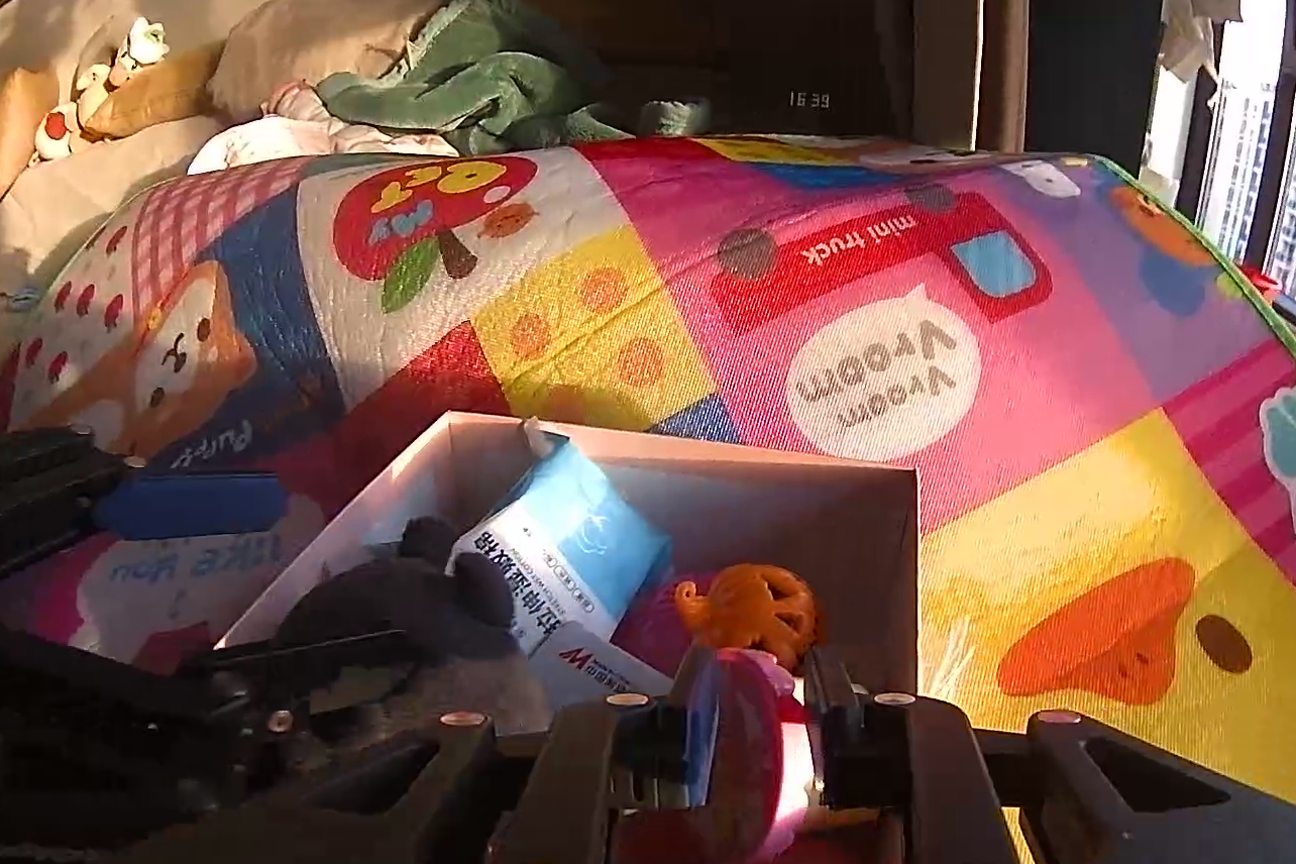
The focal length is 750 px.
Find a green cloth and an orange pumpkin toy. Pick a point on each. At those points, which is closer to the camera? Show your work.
Green cloth: at (491, 73), depth ≈ 75.1 cm
Orange pumpkin toy: at (754, 606), depth ≈ 23.6 cm
Depths: 23.6 < 75.1
Answer: orange pumpkin toy
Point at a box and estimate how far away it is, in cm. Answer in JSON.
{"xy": [833, 519], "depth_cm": 28.1}
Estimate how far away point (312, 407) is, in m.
0.391
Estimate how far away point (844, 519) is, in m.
0.280
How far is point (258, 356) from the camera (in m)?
0.405
